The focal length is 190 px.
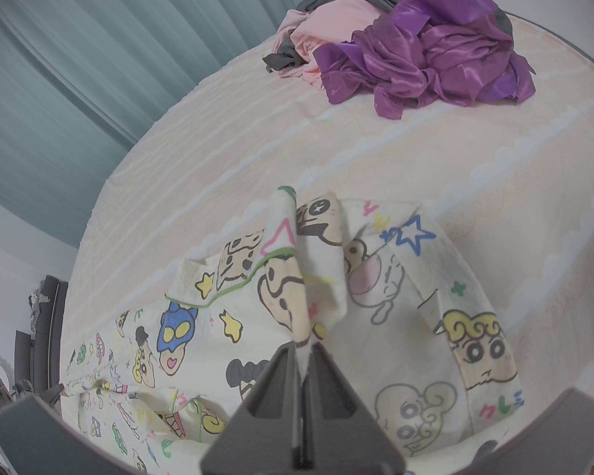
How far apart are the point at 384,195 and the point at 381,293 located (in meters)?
0.067

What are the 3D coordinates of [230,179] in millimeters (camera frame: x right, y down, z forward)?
(-76, -67, 213)

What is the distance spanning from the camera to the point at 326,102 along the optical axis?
0.208m

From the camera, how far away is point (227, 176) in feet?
0.713

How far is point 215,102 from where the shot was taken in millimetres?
419

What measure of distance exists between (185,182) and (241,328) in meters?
0.252

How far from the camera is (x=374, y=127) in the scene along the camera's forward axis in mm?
159

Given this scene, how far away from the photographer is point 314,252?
0.088 meters

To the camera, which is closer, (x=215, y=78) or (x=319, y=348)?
(x=319, y=348)

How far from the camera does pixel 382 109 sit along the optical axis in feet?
0.511

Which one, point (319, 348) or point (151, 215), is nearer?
point (319, 348)

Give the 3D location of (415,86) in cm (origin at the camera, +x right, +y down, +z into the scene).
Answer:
(10.1, -12.9, 12.6)

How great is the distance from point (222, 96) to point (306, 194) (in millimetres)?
465

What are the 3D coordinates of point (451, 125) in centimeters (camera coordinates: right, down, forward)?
(13.3, -9.7, 12.6)

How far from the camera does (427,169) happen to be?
4.80 inches

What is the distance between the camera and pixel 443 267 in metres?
0.094

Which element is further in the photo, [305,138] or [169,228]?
[169,228]

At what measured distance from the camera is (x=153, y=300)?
187 mm

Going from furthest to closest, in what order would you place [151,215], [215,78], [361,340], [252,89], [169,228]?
[215,78] > [252,89] > [151,215] > [169,228] > [361,340]

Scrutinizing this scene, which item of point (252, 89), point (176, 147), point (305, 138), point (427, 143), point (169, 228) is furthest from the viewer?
point (176, 147)

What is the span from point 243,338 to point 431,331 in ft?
0.343

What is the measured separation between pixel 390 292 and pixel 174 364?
0.161 meters

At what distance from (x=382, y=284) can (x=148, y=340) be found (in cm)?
19.4
